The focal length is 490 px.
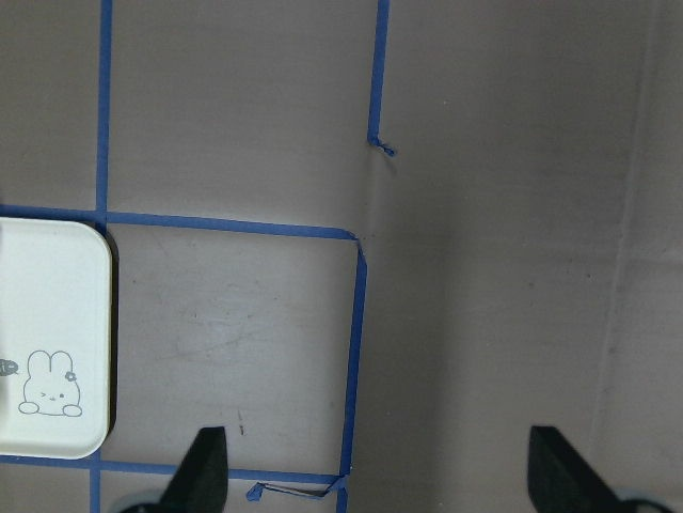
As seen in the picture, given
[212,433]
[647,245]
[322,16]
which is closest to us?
[212,433]

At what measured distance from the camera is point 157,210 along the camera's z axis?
0.451 metres

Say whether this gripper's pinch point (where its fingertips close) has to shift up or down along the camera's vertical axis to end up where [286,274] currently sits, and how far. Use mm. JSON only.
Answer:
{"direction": "up", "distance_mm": 43}

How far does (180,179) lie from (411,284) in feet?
0.762

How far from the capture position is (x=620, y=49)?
0.441m

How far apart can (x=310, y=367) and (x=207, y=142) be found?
0.228 meters

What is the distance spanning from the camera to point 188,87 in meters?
0.439

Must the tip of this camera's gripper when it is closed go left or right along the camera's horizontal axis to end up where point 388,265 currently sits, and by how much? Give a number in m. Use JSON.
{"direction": "right", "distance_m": 0.029}

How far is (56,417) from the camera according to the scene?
0.472m

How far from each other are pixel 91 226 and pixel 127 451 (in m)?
0.219

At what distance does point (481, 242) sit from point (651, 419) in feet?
0.804

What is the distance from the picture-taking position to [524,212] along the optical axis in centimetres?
45.6

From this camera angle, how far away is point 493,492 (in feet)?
1.600

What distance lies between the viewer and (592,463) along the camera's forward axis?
0.486 metres

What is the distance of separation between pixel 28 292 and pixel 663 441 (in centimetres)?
62.5

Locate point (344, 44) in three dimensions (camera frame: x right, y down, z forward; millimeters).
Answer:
(0, -189, 437)

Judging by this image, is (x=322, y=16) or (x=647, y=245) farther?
(x=647, y=245)

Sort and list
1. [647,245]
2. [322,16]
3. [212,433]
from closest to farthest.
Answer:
[212,433]
[322,16]
[647,245]

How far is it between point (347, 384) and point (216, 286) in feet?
0.507

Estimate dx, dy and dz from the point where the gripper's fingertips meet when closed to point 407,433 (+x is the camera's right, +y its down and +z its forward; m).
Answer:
(0.049, 0.112, 0.319)

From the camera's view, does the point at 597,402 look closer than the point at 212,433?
No

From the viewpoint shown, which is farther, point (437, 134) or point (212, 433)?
point (437, 134)

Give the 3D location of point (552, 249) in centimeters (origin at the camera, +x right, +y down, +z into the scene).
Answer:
(19.4, -0.8, 46.1)

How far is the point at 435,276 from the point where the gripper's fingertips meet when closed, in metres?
0.313

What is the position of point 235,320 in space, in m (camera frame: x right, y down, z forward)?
(-0.102, 0.058, 0.464)

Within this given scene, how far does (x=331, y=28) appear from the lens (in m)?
0.435

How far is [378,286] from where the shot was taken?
463mm
